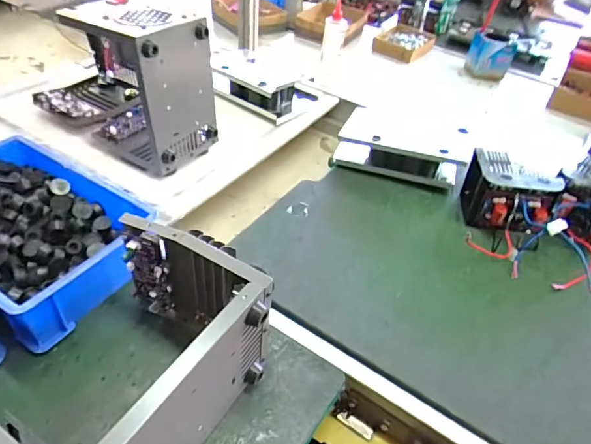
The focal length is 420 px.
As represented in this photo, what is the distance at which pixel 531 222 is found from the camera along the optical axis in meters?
0.629

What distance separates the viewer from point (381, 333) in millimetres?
539

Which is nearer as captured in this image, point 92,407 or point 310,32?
point 92,407

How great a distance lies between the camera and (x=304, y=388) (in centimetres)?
47.8

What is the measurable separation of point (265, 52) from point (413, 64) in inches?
16.93

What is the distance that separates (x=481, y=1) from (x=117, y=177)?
5.108 ft

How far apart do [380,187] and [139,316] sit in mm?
455

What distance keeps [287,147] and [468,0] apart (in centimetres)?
120.2

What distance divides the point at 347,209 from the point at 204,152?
0.308 metres

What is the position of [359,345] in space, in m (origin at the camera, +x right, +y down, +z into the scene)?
(0.078, 0.152, 0.520)

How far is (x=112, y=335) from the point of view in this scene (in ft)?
1.657

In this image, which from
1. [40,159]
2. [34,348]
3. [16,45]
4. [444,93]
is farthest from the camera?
[16,45]

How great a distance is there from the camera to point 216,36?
127.4 cm

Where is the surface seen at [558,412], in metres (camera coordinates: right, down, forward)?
(0.299, 0.216, 0.480)

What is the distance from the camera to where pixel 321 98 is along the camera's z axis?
1.025 metres

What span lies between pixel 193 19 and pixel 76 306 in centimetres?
46.3

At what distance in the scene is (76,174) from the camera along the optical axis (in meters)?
0.597

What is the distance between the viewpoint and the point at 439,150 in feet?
2.419

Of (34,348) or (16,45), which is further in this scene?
(16,45)

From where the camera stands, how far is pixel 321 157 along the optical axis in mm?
979

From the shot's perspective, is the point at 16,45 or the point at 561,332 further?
the point at 16,45

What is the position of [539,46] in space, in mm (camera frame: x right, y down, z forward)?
(755, -545, 1309)

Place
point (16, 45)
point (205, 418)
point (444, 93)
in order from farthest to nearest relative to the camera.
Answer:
point (16, 45), point (444, 93), point (205, 418)
